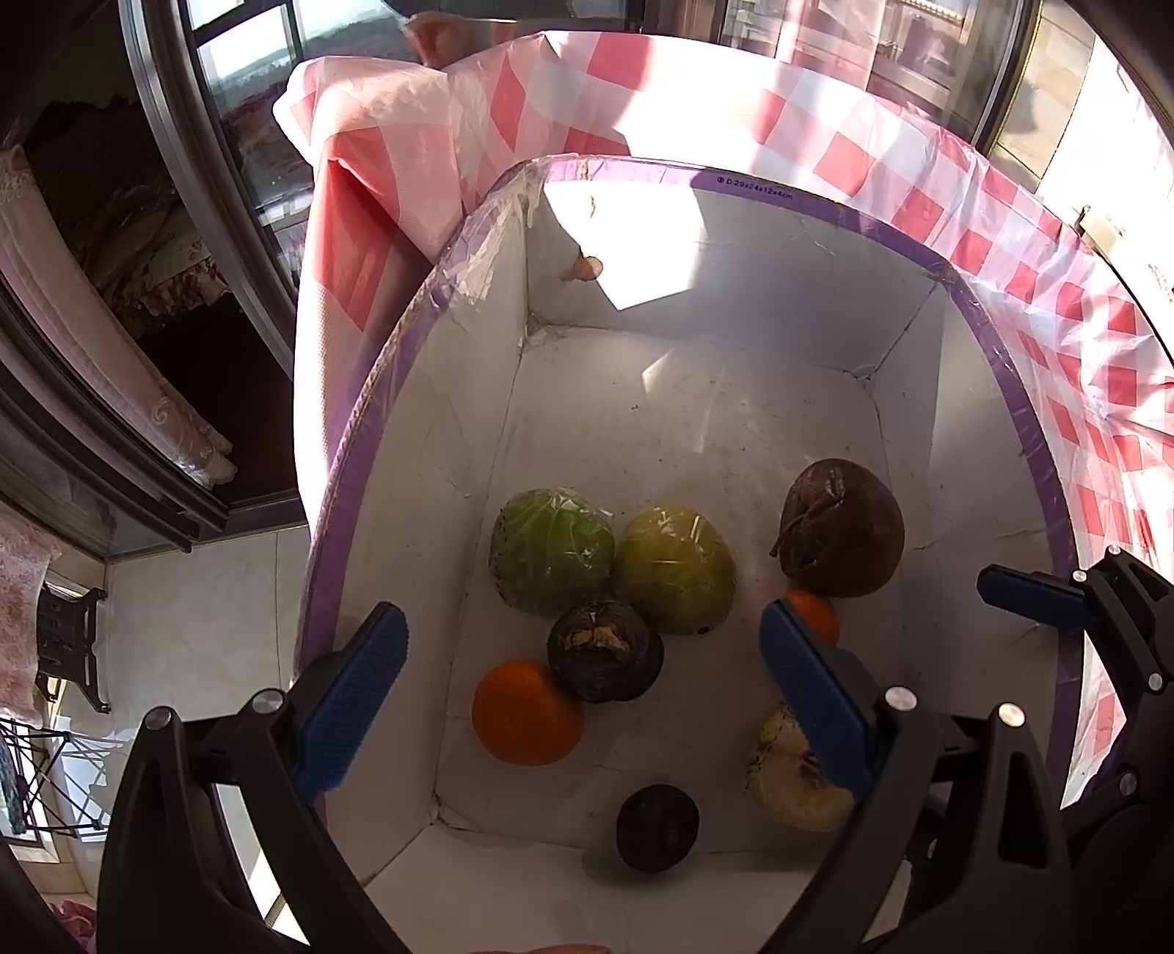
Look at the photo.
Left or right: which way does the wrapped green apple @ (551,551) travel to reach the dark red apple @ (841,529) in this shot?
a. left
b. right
b. right
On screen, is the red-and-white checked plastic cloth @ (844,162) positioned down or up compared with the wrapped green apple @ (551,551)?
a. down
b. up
b. up
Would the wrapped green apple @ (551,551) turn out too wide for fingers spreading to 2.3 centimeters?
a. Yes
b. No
a. Yes
